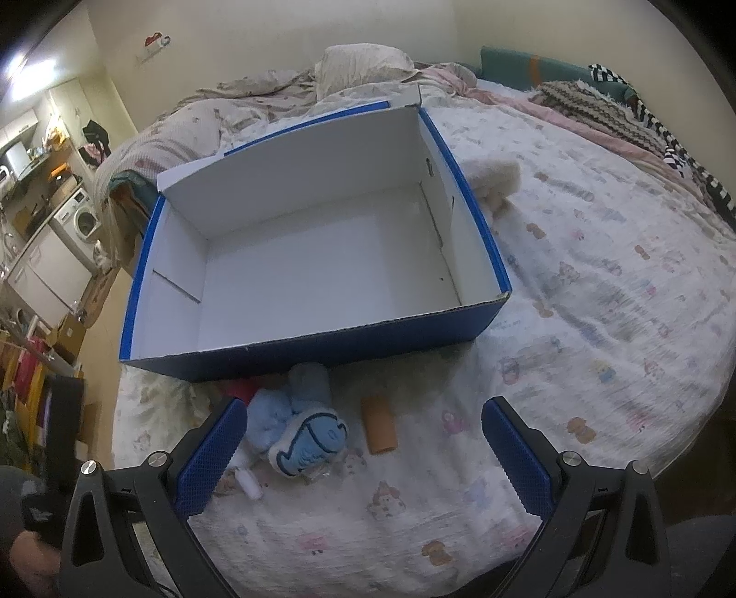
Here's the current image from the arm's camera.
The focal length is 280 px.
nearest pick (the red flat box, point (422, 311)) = not in this picture
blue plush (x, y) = (303, 437)
